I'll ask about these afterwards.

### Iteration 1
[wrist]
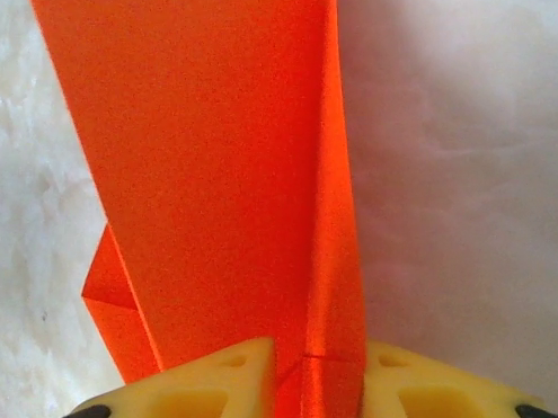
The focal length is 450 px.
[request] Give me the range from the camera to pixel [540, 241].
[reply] Around 8.7 centimetres
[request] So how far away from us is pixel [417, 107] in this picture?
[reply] Around 10.4 centimetres
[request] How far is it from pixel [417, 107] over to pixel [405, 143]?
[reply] Around 0.9 centimetres

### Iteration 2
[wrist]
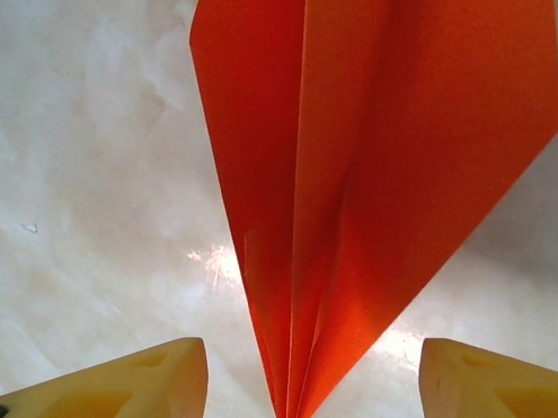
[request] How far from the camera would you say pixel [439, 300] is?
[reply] Around 12.6 centimetres
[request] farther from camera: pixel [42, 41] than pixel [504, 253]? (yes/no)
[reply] Yes

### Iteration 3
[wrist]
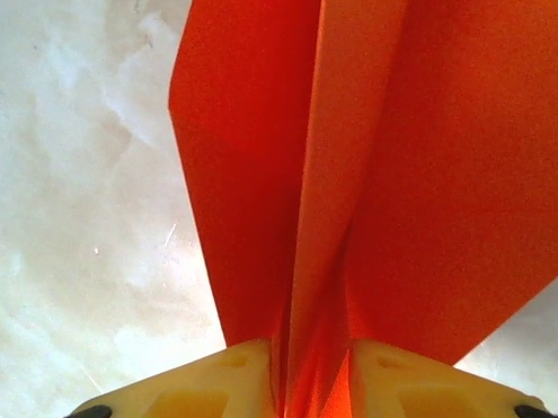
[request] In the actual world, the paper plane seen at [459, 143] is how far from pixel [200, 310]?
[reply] Around 8.3 centimetres
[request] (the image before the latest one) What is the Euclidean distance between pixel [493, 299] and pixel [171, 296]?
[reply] Around 10.4 centimetres
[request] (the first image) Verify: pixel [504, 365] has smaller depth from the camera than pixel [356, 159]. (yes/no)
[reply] Yes
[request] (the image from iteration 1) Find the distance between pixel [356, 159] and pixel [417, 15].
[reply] Around 3.8 centimetres
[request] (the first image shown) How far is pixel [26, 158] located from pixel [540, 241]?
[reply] Around 24.9 centimetres
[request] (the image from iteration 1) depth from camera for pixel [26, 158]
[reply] Around 24.6 centimetres
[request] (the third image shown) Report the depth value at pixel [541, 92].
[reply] Around 8.7 centimetres
